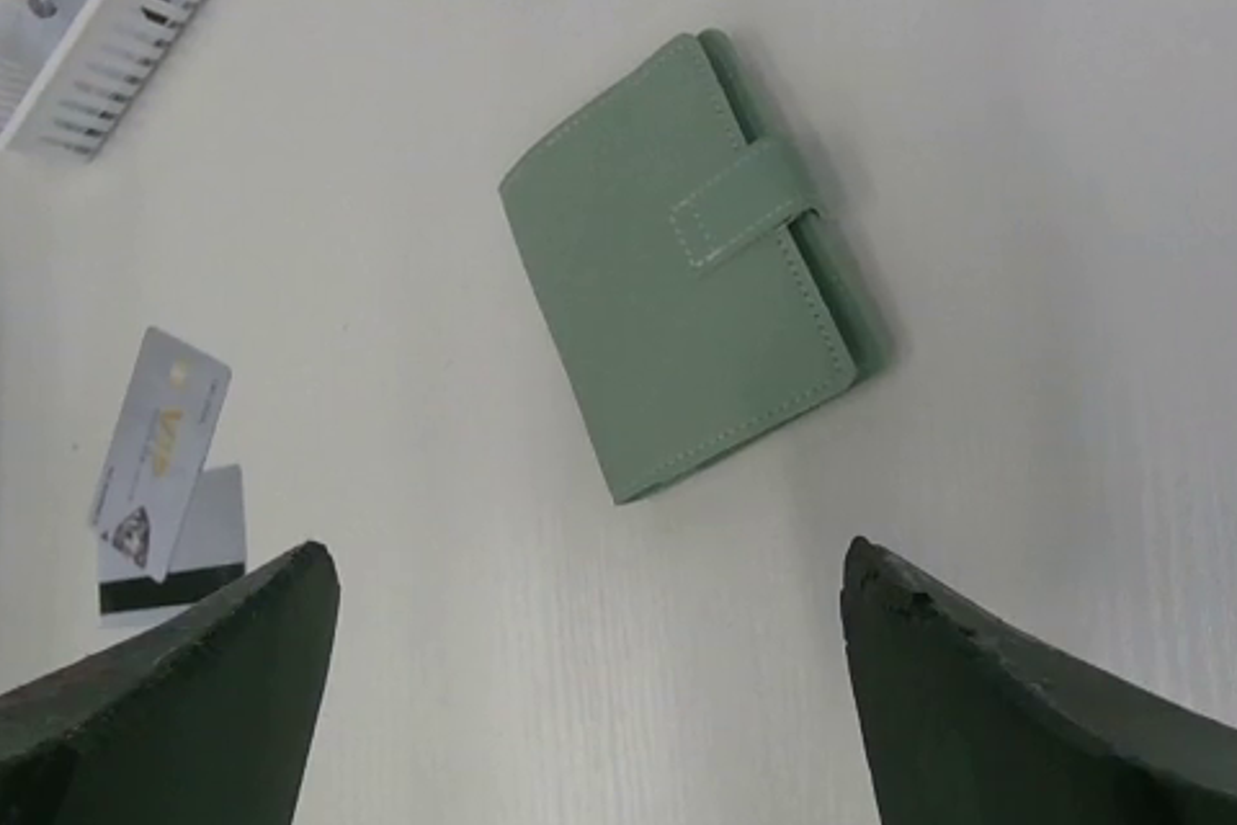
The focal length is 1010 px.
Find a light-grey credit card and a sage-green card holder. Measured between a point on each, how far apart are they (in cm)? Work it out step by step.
Light-grey credit card: pixel (176, 393), depth ~ 38.1 cm
Sage-green card holder: pixel (697, 290), depth ~ 25.5 cm
Gap in the image plane ~ 18.8 cm
Depth gap = 38.1 - 25.5 = 12.6 cm
Straight-line distance = sqrt(gap in the image plane**2 + depth gap**2) = sqrt(18.8**2 + 12.6**2) = 22.6 cm
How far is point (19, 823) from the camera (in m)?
0.068
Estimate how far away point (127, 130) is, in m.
0.408
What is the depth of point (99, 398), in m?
0.405
